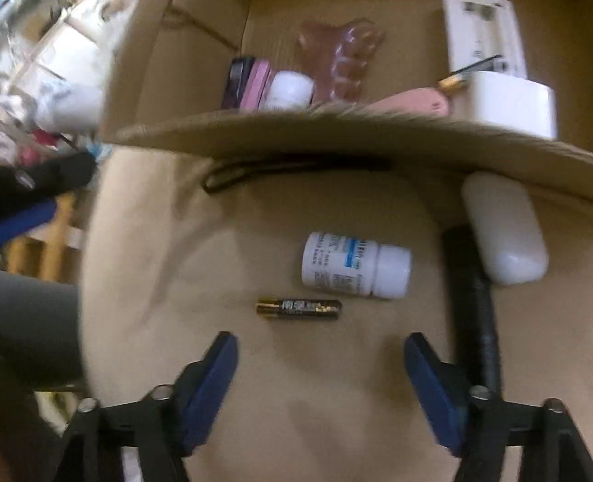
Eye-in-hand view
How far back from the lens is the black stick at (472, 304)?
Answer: Roughly 10.3cm.
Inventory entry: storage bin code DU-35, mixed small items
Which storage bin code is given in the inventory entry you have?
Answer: DU-35
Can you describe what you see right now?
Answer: I see a small white bottle, a battery, a white rounded case and some black items on a tan surface, next to an open cardboard box holding assorted small things.
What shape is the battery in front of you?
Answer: It is a slim cylinder.
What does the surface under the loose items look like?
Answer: A plain tan surface
